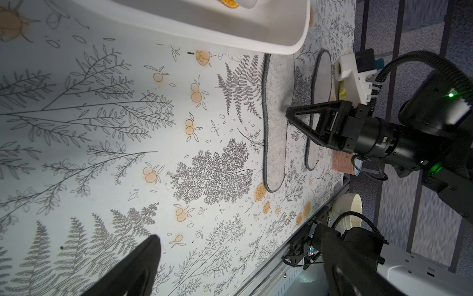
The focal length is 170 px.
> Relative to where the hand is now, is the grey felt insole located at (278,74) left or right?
right
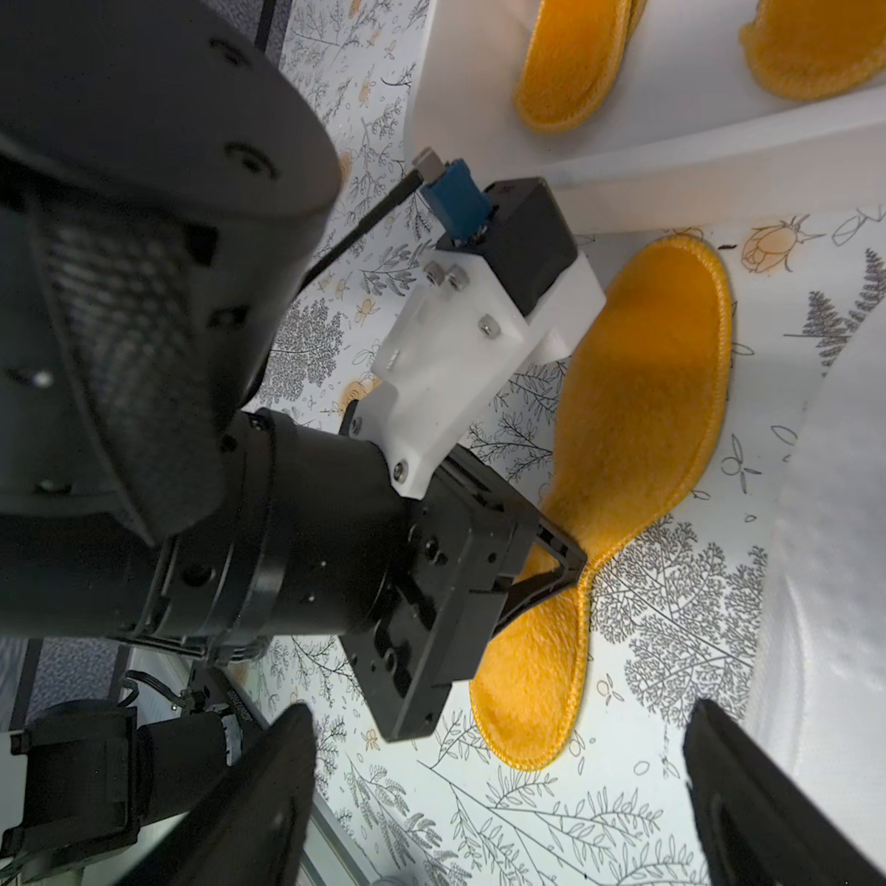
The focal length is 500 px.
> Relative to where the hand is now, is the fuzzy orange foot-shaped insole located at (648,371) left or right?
right
